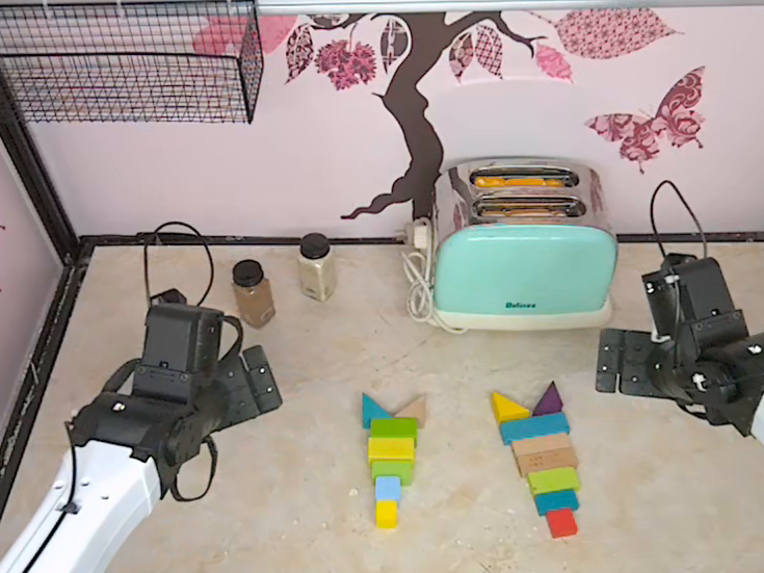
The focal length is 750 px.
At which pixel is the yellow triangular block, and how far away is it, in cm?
(502, 409), 100.8 cm
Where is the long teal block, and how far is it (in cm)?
(557, 424), 101.6 cm
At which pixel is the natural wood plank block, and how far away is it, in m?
(530, 457), 0.975 m
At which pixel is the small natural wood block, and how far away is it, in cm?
(416, 409), 102.0 cm
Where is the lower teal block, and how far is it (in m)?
(548, 501), 0.943 m
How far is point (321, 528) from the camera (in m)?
0.928
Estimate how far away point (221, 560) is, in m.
0.905
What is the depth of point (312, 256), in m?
1.100
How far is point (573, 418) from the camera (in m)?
1.025
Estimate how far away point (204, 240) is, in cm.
127.4
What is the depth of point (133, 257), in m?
1.234
